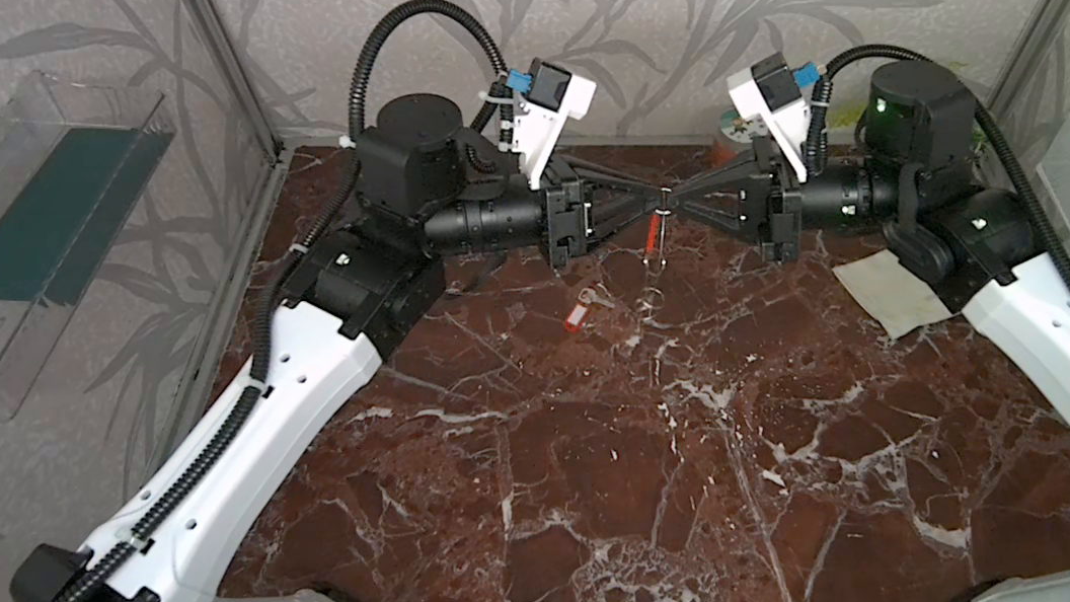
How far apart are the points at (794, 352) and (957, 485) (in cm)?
24.0
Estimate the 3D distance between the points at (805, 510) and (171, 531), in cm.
68.1
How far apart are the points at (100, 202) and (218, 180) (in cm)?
47.8
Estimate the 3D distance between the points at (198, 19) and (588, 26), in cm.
55.5
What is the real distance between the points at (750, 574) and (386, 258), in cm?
57.5
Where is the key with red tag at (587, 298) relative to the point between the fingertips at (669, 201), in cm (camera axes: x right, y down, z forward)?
-7.1, 13.3, 43.8
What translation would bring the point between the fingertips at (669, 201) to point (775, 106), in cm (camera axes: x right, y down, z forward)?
7.2, -6.9, -6.1
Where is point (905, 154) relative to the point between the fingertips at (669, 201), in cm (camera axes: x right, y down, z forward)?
16.3, -3.3, -7.5
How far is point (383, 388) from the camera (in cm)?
96.2
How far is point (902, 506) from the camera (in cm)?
86.4
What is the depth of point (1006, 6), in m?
1.09
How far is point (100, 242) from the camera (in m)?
0.69
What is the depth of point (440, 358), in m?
0.98
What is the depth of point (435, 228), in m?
0.56
